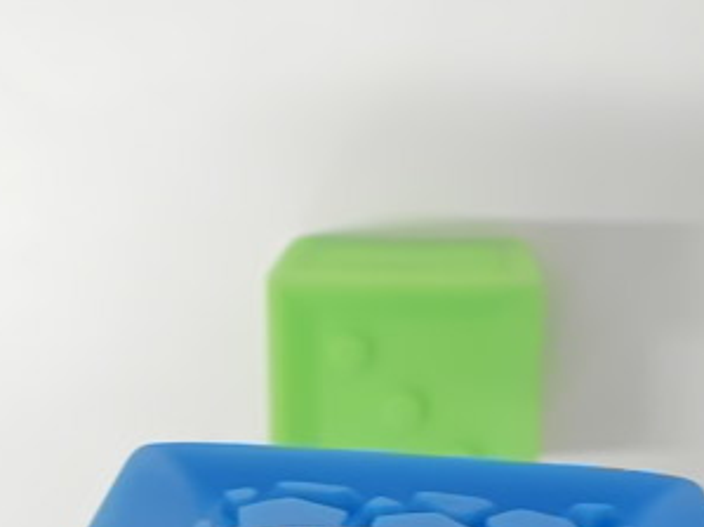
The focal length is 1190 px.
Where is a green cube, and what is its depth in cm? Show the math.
Location: (406, 337)
Endpoints: (271, 343), (539, 348)
Apparent span = √((539 - 271)² + (348 - 343)²) = 268 px
Physical span ≈ 5.1 cm
Depth = focal length × physical span / apparent span = 1190 × 5.1 / 268 = 22.6 cm
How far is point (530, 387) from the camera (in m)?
0.227
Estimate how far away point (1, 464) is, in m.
0.288
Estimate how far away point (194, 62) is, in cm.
26.2
